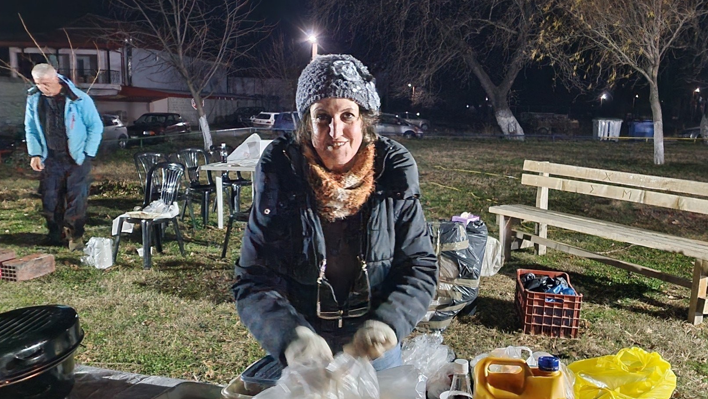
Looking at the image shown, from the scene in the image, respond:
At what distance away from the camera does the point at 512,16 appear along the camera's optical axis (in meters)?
5.00

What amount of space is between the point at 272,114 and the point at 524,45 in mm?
3417

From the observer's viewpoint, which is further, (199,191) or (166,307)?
(199,191)

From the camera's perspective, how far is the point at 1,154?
3209mm

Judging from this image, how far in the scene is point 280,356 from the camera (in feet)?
5.11

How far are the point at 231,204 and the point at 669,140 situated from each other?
5.95 metres

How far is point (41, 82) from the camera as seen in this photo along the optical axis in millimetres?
3131

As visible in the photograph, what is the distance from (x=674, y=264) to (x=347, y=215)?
4.50 m

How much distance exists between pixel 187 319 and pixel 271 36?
1952mm

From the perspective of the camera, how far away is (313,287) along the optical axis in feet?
5.49

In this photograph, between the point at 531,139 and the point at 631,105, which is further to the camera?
the point at 631,105

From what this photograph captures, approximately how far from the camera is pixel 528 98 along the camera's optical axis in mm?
5905

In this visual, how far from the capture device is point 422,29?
4.22 m

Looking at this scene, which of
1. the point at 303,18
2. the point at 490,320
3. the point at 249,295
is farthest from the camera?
the point at 490,320

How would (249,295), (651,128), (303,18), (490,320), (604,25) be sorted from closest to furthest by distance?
(249,295) → (303,18) → (490,320) → (604,25) → (651,128)

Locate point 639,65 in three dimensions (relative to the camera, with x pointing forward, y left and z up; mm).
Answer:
(6461, -3389, 1582)

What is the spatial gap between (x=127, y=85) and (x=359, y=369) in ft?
8.39

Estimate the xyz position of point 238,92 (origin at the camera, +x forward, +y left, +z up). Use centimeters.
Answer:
(308, 64, 59)

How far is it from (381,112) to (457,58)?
2.61 m

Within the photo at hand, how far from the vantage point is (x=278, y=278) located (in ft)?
5.48

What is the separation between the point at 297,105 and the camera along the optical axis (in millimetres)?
1784

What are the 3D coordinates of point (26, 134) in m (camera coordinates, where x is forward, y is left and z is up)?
(3.39, 1.99, 0.39)

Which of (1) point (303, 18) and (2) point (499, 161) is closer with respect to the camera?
(1) point (303, 18)
